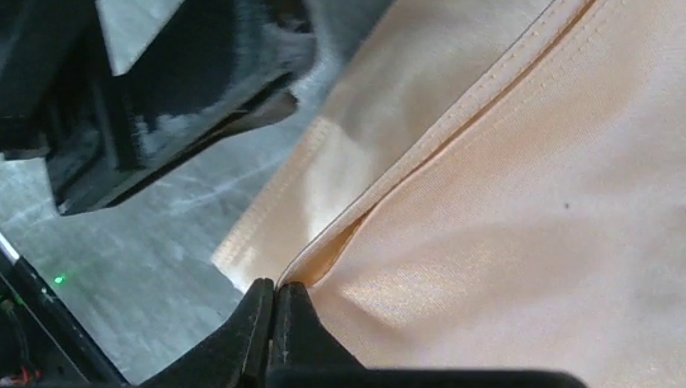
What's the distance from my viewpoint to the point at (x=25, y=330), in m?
0.320 metres
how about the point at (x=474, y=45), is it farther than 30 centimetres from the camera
no
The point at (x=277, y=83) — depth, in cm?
9.0 centimetres
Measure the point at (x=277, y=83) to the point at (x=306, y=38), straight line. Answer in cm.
1.0 centimetres
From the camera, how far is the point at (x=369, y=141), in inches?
8.2 inches
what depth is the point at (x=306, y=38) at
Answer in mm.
83 millimetres
